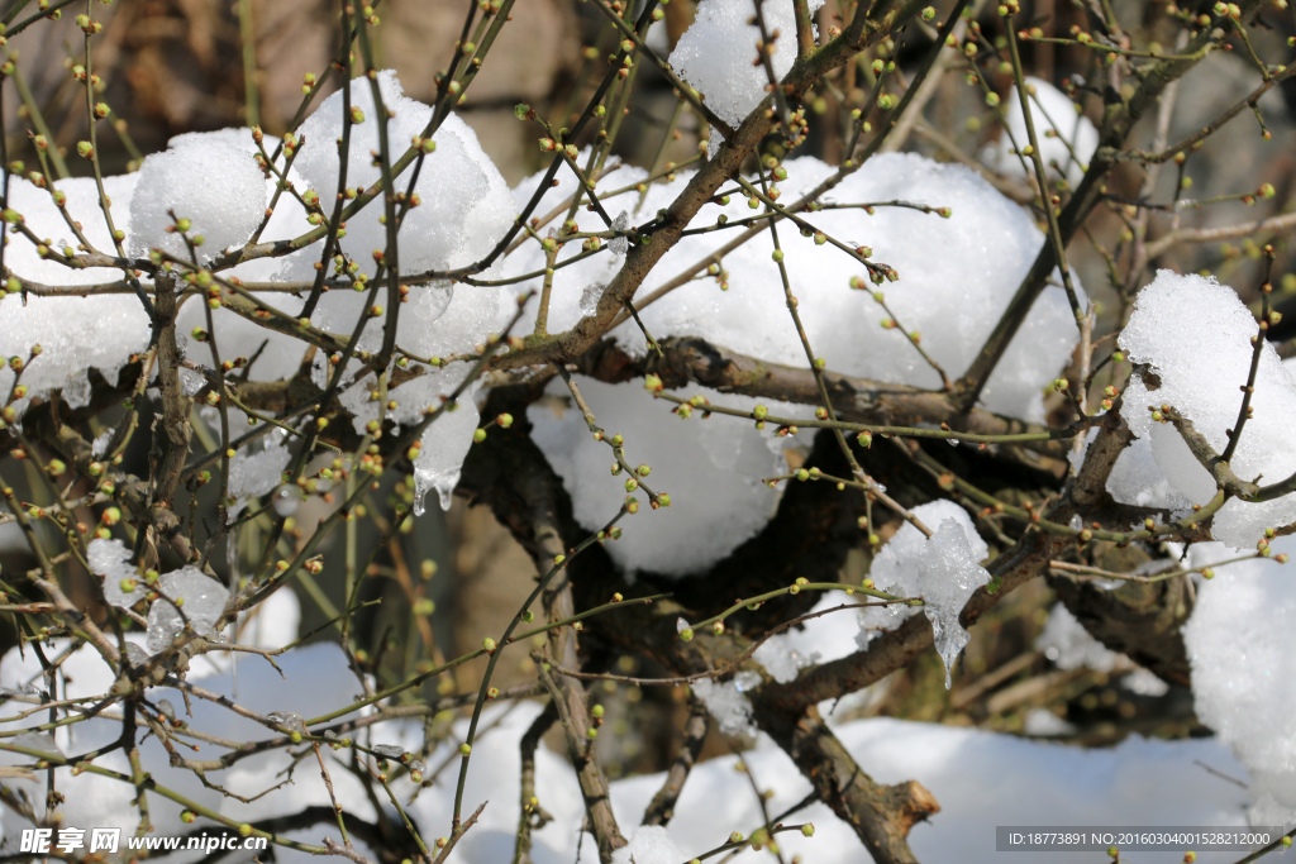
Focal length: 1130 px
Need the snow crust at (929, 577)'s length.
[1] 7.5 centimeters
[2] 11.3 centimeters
1
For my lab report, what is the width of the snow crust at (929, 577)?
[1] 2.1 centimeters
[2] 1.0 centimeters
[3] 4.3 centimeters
3
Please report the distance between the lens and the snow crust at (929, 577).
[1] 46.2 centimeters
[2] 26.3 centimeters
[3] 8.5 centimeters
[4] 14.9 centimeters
1
